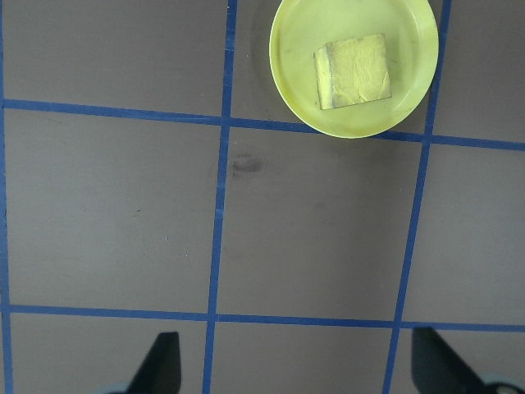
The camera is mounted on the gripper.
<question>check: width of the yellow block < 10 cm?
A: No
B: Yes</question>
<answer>B</answer>
